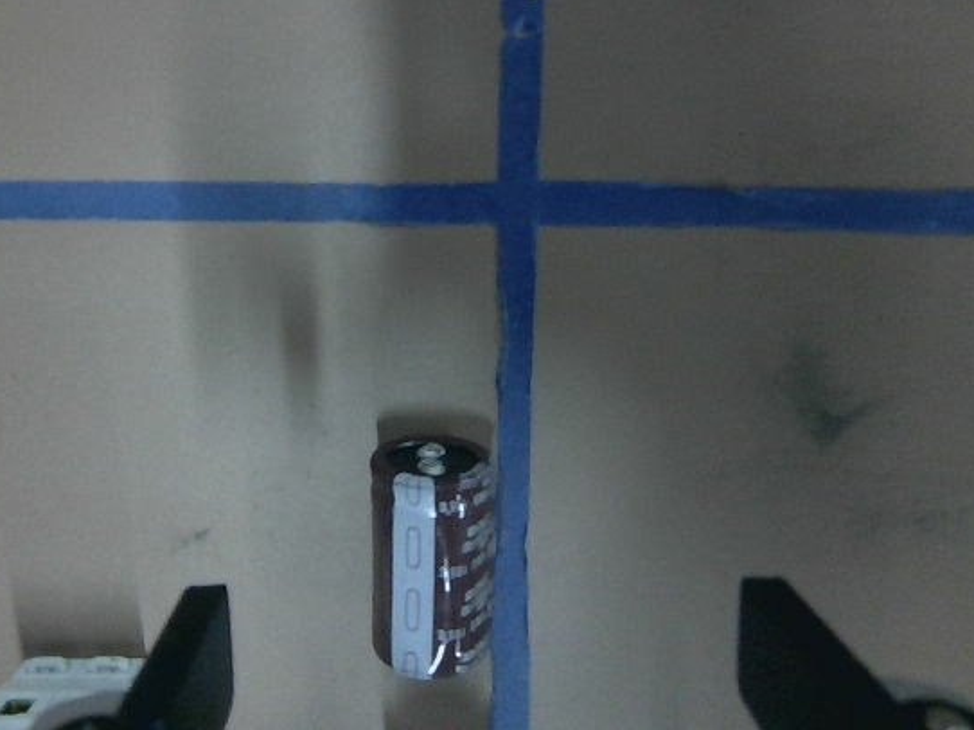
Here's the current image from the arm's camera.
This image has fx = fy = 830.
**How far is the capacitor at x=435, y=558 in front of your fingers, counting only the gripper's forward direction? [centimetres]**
Roughly 3.5 cm

